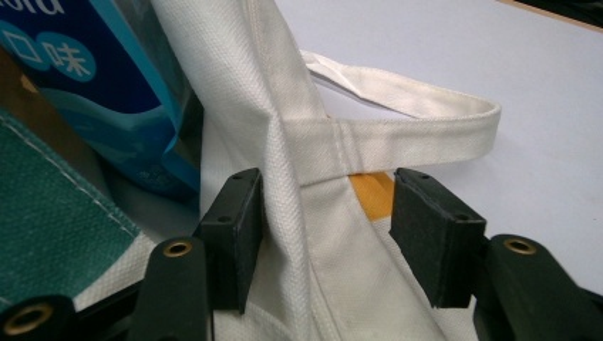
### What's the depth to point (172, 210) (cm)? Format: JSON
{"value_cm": 17.1}

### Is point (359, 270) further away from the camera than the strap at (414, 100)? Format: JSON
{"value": false}

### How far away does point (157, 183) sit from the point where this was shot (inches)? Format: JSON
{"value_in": 6.1}

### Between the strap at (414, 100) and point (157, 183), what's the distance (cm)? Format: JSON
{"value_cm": 17.5}

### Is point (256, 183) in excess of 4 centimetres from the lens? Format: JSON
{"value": true}

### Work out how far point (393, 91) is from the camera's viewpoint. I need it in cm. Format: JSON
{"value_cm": 22.5}

